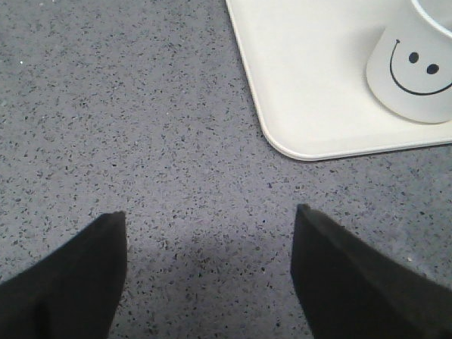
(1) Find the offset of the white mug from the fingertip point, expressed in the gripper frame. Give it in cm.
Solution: 14.7 centimeters right; 3.2 centimeters up; 17.8 centimeters forward
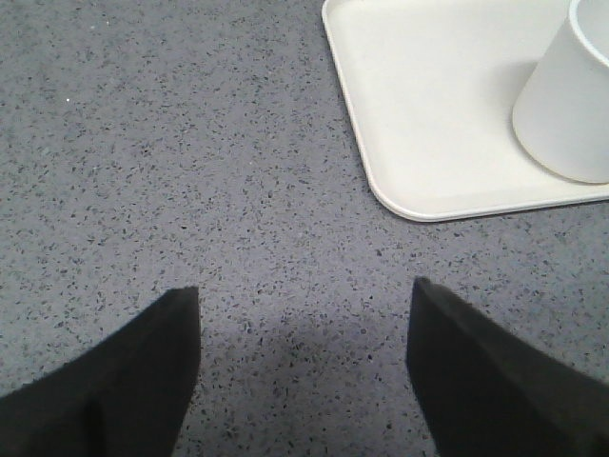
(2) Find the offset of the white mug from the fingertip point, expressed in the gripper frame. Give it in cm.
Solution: 14.9 centimeters right; 3.1 centimeters up; 17.3 centimeters forward
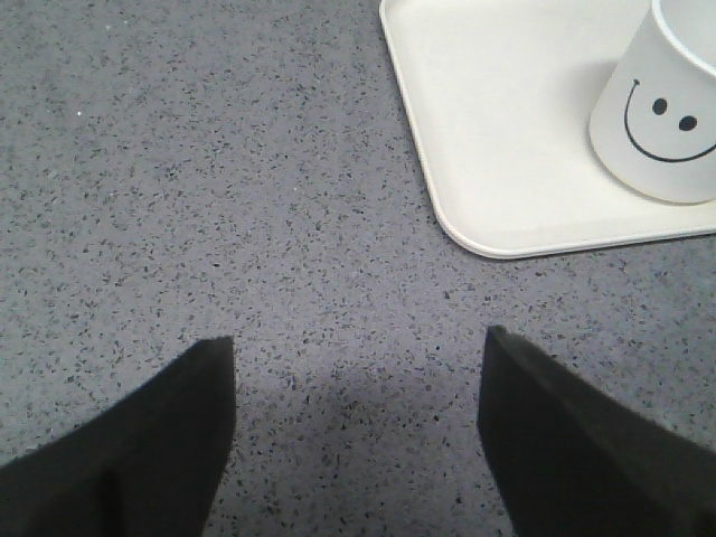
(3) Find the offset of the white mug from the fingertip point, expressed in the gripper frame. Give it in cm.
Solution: 14.7 centimeters right; 3.3 centimeters up; 17.8 centimeters forward
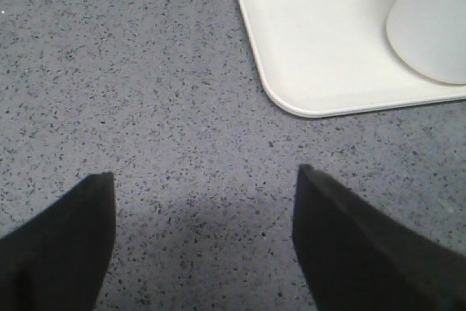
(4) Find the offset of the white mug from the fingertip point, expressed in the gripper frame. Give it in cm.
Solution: 14.9 centimeters right; 3.2 centimeters up; 17.3 centimeters forward
